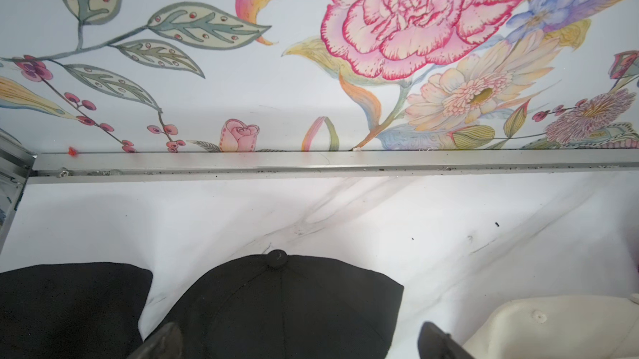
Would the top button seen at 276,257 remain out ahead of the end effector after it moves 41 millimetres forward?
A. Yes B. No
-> A.
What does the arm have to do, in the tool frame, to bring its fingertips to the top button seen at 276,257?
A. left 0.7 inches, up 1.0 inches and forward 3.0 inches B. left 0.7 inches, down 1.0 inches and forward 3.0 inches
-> B.
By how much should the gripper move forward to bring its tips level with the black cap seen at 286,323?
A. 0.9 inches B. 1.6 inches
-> B.
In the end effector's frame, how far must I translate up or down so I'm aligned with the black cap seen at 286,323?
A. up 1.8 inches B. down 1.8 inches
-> B.
